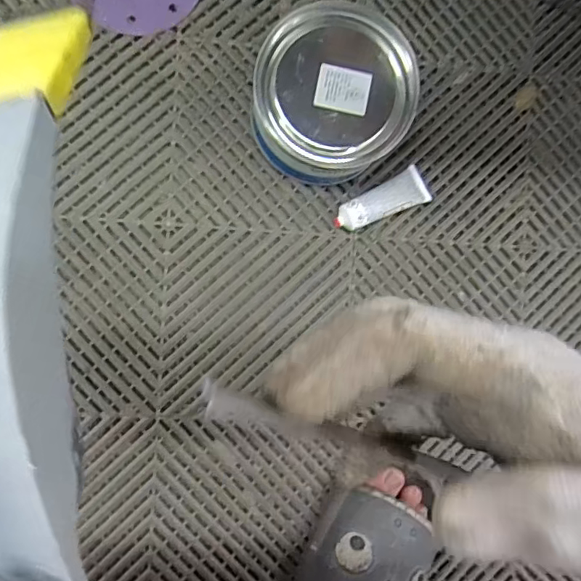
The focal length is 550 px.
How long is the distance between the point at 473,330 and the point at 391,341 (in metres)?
0.028

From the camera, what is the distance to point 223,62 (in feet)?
1.881

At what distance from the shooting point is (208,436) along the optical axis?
571 millimetres

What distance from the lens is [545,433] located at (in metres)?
0.175

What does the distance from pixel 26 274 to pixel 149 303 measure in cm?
42.1

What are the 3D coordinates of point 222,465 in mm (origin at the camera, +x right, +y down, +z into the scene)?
(-71, 182, 573)

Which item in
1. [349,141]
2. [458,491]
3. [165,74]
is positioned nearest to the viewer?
[458,491]

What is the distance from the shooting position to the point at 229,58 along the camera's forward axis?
0.573m

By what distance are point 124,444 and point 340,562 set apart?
242mm

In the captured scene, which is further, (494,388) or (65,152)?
(65,152)

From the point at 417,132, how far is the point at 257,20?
0.680 ft

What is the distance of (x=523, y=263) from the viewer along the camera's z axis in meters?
0.608

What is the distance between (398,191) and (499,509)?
0.449 meters

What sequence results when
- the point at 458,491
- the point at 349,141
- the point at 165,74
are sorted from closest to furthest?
the point at 458,491 → the point at 349,141 → the point at 165,74

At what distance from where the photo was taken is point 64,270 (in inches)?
21.68

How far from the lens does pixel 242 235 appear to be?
0.578 meters

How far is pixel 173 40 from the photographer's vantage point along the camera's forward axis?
564 millimetres

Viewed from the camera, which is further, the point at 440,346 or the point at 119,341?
the point at 119,341

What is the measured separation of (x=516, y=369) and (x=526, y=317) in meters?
0.474

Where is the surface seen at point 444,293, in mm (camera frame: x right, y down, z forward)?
(169, 3, 601)

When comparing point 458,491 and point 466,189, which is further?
point 466,189

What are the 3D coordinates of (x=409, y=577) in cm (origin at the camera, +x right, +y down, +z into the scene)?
(11.2, 27.0, 51.8)

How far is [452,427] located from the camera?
0.777 ft
